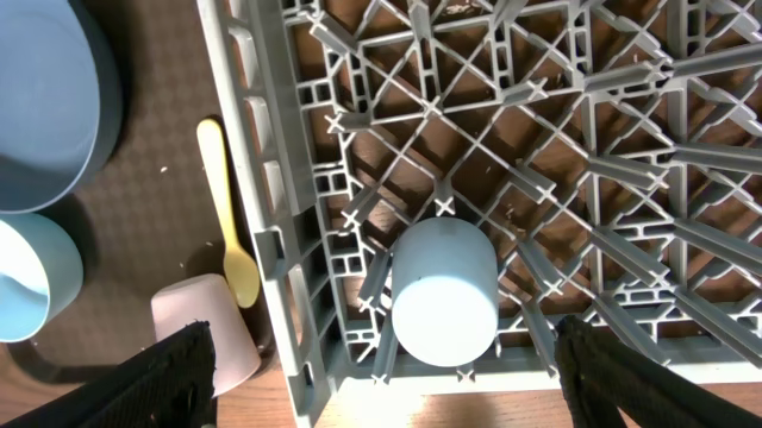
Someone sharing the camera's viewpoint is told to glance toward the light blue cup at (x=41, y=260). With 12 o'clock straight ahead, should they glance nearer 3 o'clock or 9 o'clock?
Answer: 9 o'clock
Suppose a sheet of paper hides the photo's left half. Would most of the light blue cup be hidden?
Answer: Yes
